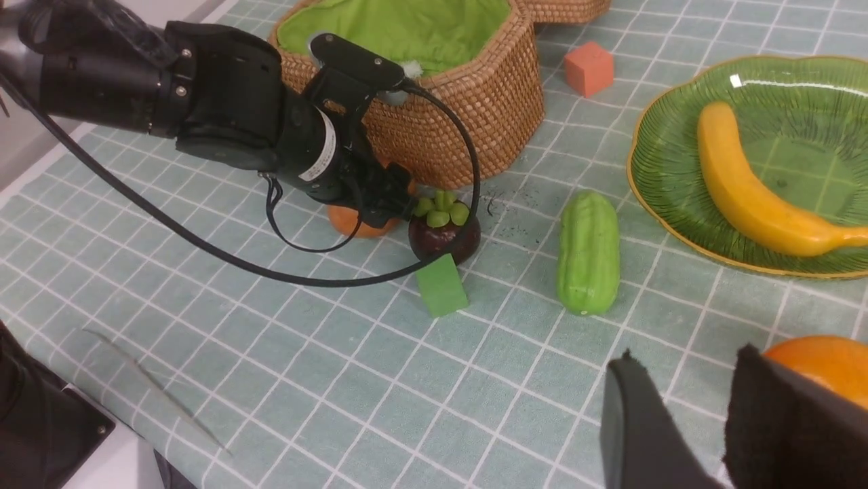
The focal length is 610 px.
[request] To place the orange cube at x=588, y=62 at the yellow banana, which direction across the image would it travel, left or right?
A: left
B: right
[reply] B
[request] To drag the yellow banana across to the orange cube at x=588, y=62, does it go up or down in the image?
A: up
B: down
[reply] A
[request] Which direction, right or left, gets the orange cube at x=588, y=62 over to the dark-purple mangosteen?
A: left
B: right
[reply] A
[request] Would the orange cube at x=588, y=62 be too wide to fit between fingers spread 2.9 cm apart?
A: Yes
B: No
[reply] A
